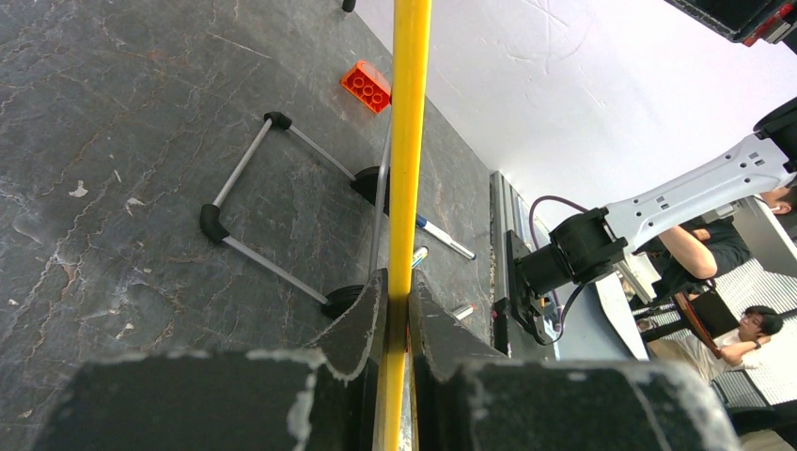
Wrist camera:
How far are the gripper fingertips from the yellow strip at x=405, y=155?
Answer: 2.8 in
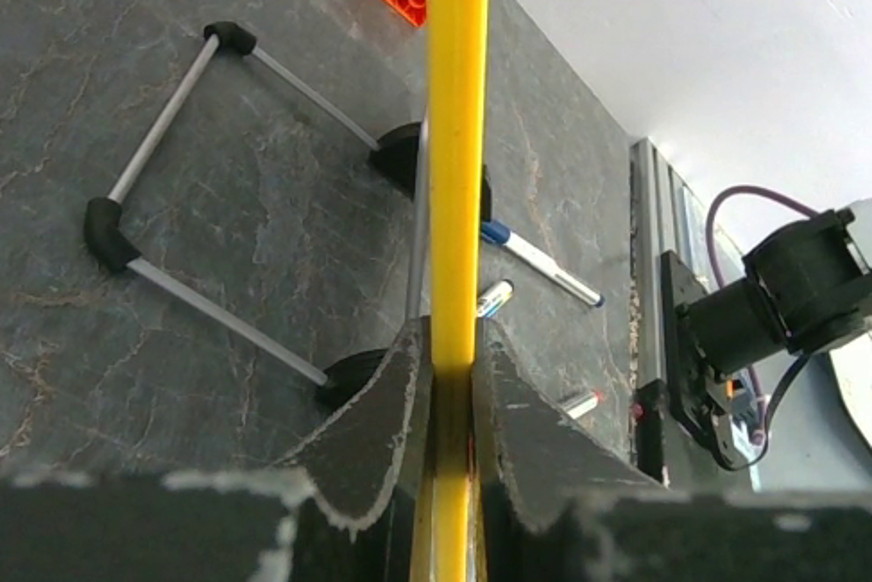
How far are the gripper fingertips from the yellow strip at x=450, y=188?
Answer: 2.4 in
